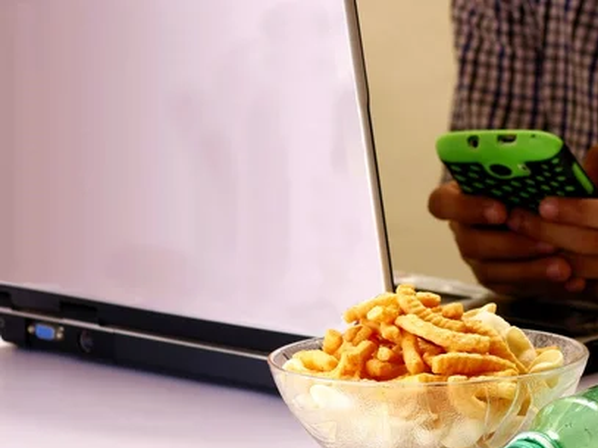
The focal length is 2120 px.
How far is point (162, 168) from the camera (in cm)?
126.6
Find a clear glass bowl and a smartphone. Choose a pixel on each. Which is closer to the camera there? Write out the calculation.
Clear glass bowl: at (422, 413), depth ≈ 108.8 cm
Smartphone: at (513, 166), depth ≈ 136.9 cm
Depths: 108.8 < 136.9
Answer: clear glass bowl
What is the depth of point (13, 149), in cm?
136.2
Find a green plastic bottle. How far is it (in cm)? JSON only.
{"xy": [591, 439], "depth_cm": 106.9}
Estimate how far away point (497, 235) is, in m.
1.51
